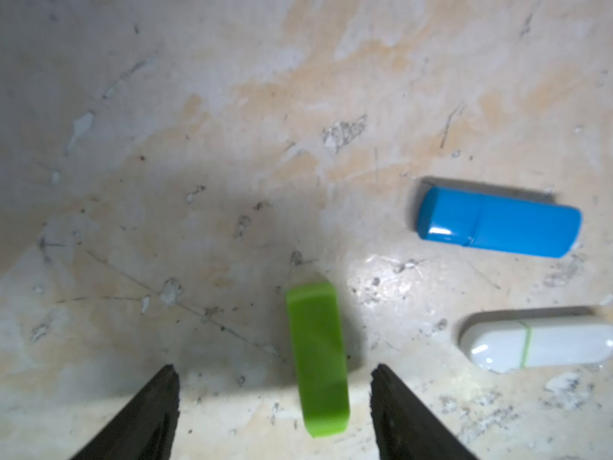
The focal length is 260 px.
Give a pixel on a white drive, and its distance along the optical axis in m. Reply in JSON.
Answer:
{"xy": [538, 345], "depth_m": 0.103}

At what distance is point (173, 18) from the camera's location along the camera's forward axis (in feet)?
0.228

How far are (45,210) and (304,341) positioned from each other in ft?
0.306

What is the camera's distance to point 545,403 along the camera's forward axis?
4.76 inches

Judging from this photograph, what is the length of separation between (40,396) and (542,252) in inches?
7.44

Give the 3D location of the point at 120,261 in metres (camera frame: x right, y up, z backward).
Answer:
(-0.064, -0.010, -0.083)

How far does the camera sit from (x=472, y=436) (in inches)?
4.76

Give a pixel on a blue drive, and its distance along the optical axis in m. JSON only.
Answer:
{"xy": [499, 224], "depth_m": 0.088}

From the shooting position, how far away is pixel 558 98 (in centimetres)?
8.9

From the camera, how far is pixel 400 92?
3.24 inches

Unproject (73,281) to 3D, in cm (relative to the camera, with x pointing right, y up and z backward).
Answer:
(-8.1, -1.7, -8.2)

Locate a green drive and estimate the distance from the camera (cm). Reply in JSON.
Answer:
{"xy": [318, 358], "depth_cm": 8.7}

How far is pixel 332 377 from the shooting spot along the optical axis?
8.8cm

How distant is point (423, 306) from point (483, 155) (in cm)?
5.3

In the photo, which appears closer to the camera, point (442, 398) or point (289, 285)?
point (289, 285)

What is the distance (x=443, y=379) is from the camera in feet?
0.364

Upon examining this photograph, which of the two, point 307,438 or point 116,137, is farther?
point 307,438

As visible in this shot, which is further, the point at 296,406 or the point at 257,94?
the point at 296,406

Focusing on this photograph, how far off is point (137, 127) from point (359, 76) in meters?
0.069

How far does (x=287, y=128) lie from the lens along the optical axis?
0.080 metres
